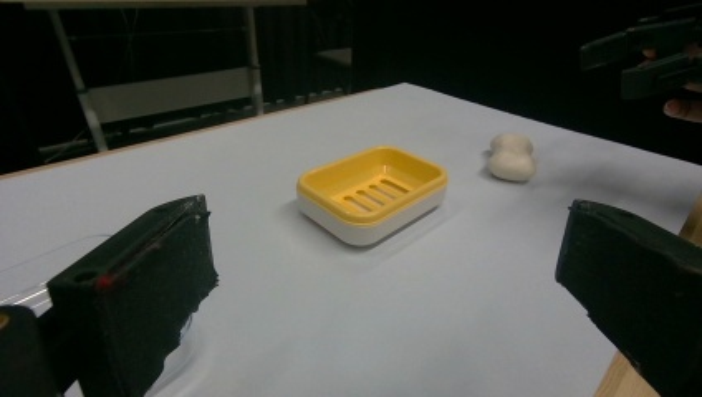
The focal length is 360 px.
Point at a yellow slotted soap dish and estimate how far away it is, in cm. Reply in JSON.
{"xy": [373, 194], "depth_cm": 35.7}
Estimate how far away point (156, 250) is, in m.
0.068
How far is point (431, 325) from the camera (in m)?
0.239
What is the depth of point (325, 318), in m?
0.240
